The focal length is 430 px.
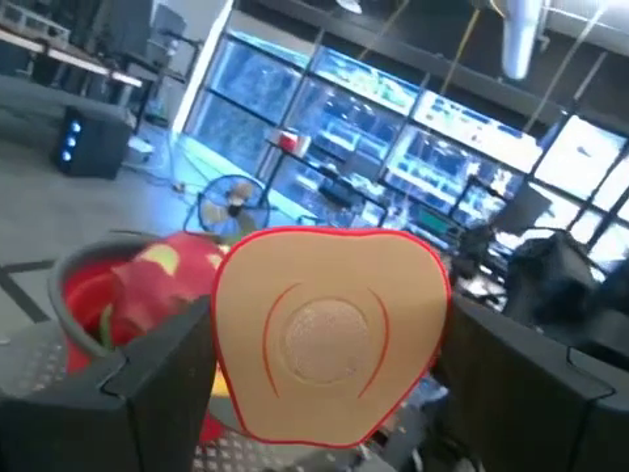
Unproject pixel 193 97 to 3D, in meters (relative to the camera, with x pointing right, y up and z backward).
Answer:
(-1.535, 1.745, -5.299)

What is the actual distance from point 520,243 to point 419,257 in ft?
2.161

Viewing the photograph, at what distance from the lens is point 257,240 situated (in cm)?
9.0

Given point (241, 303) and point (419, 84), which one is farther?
point (419, 84)

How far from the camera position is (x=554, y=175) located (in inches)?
153.90

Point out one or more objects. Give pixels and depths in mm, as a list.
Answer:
- half fruit (325,327): 93 mm

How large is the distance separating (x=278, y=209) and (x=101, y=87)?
1940 millimetres

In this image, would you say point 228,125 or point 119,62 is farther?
point 228,125

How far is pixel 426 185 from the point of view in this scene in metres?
4.265

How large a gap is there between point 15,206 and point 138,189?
3.935 feet

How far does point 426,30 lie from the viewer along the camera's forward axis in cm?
423.6

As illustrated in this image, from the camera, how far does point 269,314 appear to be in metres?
0.091

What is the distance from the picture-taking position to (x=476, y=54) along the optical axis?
405.4 centimetres

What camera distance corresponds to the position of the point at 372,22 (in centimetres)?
442.0

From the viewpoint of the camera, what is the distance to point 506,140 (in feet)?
13.215

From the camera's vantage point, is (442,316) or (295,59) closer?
(442,316)

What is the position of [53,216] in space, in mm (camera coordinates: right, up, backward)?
(-1585, 116, -2489)

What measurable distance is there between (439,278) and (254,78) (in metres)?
5.296
